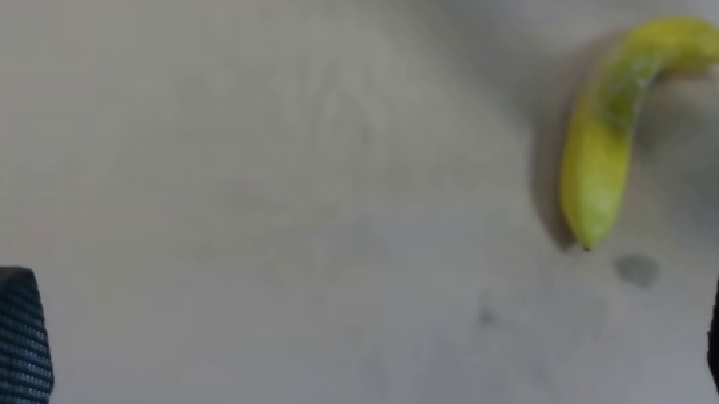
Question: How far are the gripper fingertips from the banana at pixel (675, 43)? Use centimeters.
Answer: Approximately 43cm

